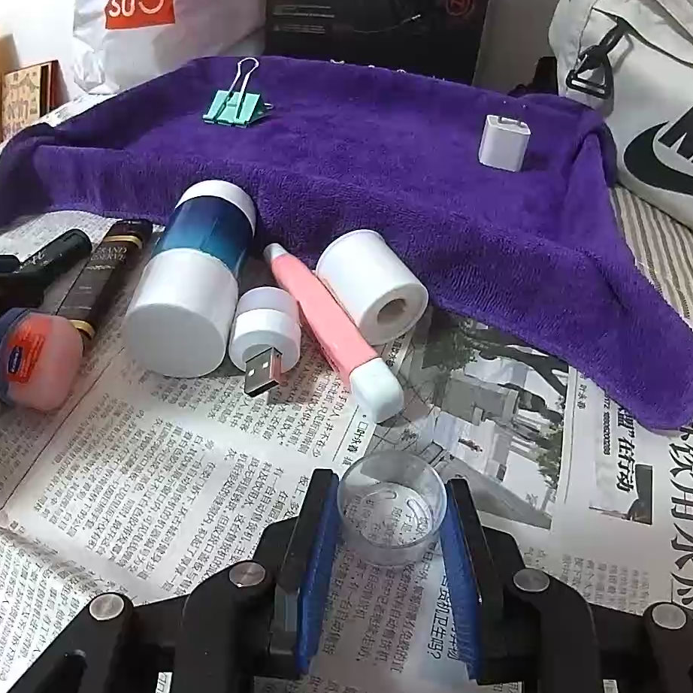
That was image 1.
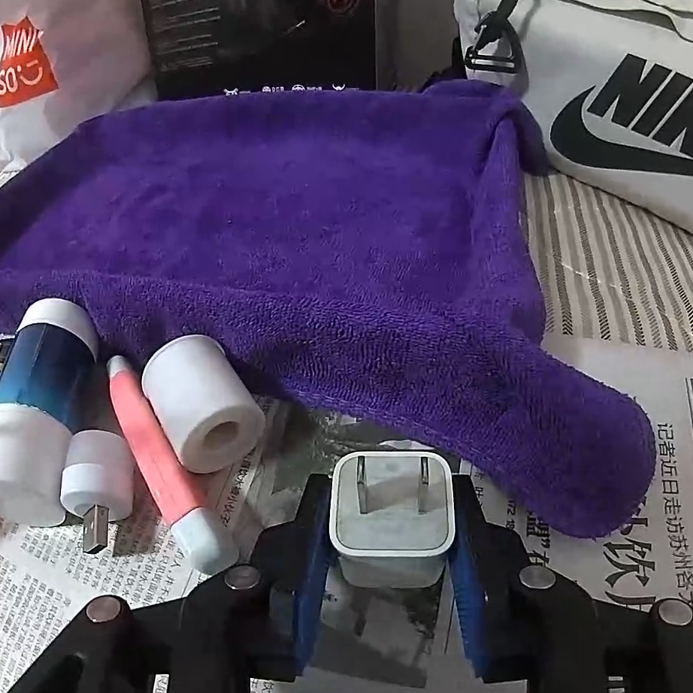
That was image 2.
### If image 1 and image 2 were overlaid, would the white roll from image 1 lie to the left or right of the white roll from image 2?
Right.

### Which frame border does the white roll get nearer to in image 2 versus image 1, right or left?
Left.

